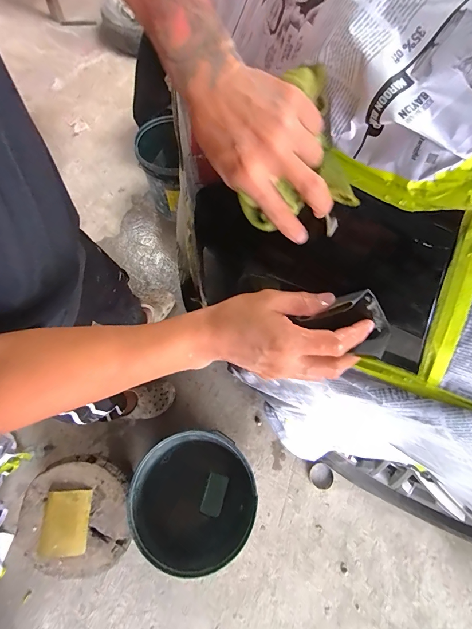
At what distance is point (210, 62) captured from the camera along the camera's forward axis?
0.248 m

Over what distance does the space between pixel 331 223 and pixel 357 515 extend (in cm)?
106.3

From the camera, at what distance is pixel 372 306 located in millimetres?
286

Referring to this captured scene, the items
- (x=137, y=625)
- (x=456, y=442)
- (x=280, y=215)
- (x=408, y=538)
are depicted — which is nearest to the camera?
(x=280, y=215)

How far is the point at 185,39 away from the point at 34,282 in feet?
0.786

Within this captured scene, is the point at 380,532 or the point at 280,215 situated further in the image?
the point at 380,532

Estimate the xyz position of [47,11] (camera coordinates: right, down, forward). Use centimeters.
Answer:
(-113.6, -182.7, 196.3)

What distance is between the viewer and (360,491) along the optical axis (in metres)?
1.052

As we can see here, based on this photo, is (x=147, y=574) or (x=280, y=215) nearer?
(x=280, y=215)

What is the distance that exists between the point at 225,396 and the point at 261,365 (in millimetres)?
900

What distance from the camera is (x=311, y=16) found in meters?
0.289

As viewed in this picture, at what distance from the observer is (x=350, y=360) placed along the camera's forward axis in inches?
11.42

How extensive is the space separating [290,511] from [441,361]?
947 millimetres

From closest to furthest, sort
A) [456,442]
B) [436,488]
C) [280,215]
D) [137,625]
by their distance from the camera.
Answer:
[280,215]
[456,442]
[436,488]
[137,625]

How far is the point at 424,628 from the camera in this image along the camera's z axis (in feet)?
3.002

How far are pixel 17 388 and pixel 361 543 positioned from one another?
113.2 centimetres

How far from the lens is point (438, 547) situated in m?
1.003

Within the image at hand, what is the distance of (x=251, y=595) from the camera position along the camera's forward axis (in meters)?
0.938

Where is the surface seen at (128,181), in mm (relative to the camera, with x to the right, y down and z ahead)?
(-516, -640, 1564)

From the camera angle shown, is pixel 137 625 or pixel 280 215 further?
pixel 137 625

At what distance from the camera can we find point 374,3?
0.243 m

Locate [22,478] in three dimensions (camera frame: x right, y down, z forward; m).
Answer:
(-0.683, 0.522, 1.039)

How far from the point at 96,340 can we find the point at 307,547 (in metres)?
1.048
